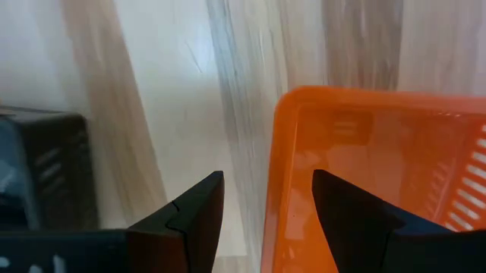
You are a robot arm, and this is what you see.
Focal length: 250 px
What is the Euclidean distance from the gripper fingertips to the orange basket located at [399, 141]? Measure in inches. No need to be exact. Approximately 3 inches.
